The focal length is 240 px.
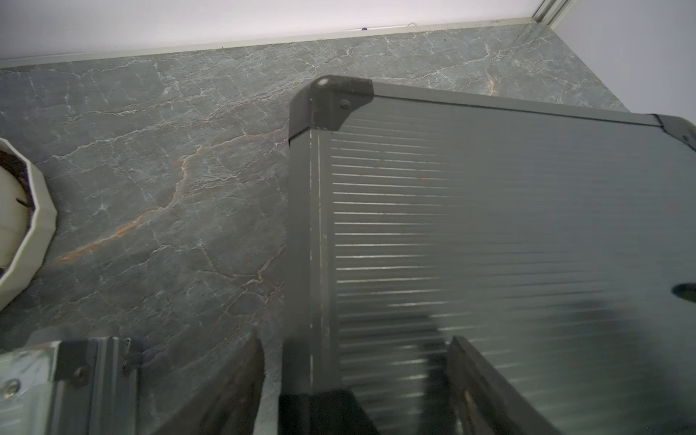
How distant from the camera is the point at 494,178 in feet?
0.476

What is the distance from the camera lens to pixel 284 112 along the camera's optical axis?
261 mm

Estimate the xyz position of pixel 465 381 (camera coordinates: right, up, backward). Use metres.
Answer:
(0.038, -0.052, -0.080)

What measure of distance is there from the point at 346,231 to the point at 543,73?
47.3 cm

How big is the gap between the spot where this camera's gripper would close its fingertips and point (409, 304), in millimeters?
29

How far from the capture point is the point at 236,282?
0.612 ft

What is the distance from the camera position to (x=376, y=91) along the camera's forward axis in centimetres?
15.2

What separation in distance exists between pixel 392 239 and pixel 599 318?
0.110 m

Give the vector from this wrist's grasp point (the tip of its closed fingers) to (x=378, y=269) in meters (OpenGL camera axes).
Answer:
(0.011, 0.029, -0.005)

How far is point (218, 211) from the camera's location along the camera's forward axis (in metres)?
0.206

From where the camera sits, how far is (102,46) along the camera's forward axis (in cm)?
25.4

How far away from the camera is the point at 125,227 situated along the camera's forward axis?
18.8 cm

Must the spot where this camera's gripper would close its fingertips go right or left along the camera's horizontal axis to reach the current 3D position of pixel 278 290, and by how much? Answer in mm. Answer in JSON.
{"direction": "left", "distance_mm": 56}

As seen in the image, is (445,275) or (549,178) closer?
(445,275)

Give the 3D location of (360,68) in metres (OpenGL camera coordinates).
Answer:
(0.013, 0.174, -0.311)

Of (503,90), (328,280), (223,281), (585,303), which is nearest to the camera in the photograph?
(328,280)

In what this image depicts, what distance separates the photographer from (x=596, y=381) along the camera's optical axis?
0.105 meters

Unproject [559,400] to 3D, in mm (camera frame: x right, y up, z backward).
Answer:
(84, -70, -98)

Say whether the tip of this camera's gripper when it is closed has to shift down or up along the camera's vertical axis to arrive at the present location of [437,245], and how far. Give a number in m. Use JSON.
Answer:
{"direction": "up", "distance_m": 0.037}

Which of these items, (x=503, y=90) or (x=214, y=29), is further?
(x=503, y=90)

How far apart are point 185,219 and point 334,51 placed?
0.259m

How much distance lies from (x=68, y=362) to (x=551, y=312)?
22.2cm

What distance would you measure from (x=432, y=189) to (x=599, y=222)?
0.364ft

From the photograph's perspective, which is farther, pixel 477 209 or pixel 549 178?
pixel 549 178

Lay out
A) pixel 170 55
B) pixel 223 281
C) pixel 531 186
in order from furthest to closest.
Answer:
pixel 170 55 → pixel 223 281 → pixel 531 186

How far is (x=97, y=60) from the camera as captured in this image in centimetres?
24.5

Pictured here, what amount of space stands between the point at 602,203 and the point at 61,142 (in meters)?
0.409
